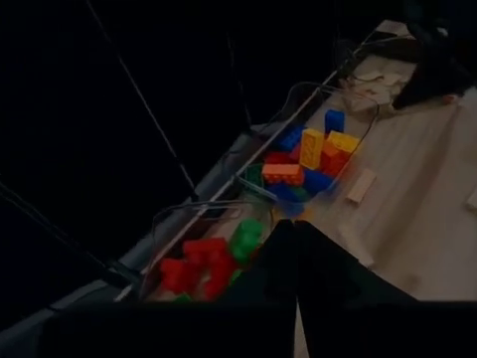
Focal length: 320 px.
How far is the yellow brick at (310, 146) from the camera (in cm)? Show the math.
Actual span ≈ 6.9 cm
Edges: (307, 167), (314, 129)
Span in pixels = sqrt((314 - 307)^2 + (167 - 129)^2) = 39 px
Distance from the camera = focal length * actual span / span in pixels = 320 * 6.9 / 39 = 56.6 cm
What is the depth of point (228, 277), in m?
0.45
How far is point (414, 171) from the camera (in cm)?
57.4
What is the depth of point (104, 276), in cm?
151.8
